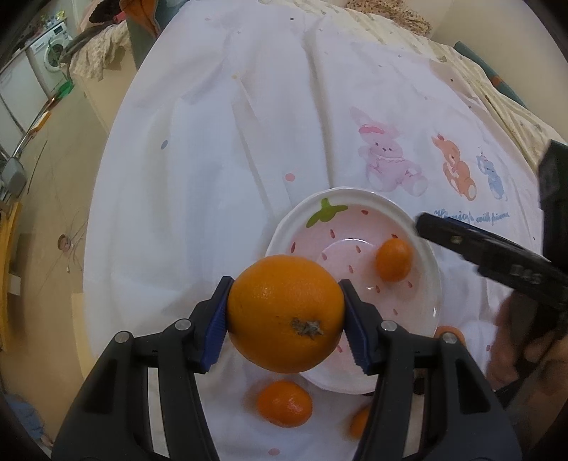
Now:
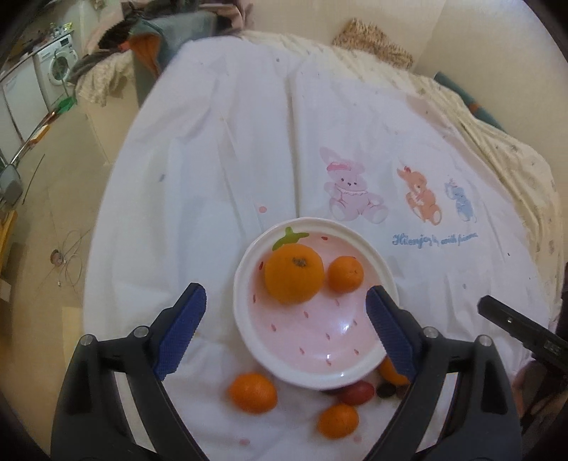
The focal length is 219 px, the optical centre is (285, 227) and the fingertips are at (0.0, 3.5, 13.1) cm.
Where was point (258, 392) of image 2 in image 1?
[290, 404]
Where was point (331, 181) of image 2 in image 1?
[365, 145]
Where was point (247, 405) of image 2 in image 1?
[278, 417]
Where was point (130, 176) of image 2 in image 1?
[127, 146]
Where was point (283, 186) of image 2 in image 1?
[313, 150]
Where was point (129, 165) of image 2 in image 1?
[126, 134]
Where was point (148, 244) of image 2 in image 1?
[151, 225]
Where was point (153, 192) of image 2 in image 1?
[155, 161]
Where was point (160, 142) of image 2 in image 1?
[163, 105]
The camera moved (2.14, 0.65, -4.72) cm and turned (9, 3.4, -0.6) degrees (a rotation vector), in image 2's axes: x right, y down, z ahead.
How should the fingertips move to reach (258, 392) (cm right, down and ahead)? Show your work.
Match in image 1: (290, 404)
Lens distortion: too large to triangulate
Estimated depth ≈ 14.7 cm
Right of the camera ≈ -2.3 cm
Down from the camera ≈ 14.1 cm
From the fingertips = (right, down, depth) - fingertips = (-2.3, 14.1, 14.7) - (0.0, 3.5, 13.1) = (-2.3, 10.6, 1.6) cm
Would the fingertips close on that exact spot? no
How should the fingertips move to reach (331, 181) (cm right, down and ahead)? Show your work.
Match in image 1: (365, 145)
Lens distortion: too large to triangulate
Estimated depth ≈ 33.8 cm
Right of the camera ≈ 7.4 cm
Down from the camera ≈ -7.3 cm
From the fingertips = (right, down, depth) - fingertips = (7.4, -7.3, 33.8) - (0.0, 3.5, 13.1) = (7.4, -10.8, 20.7) cm
Would the fingertips close on that exact spot? no
